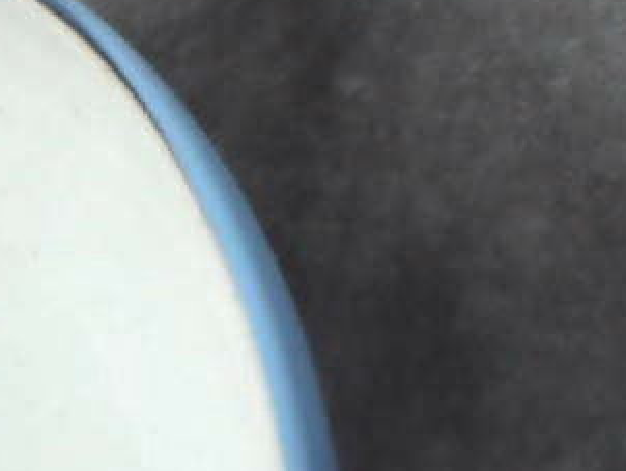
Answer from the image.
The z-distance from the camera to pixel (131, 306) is 14.7 centimeters.
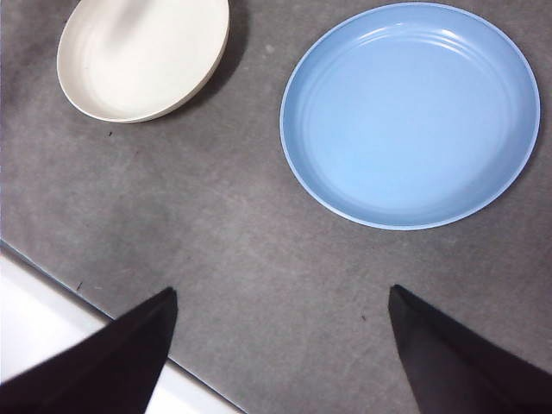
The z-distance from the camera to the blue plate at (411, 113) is 33.8 centimeters.
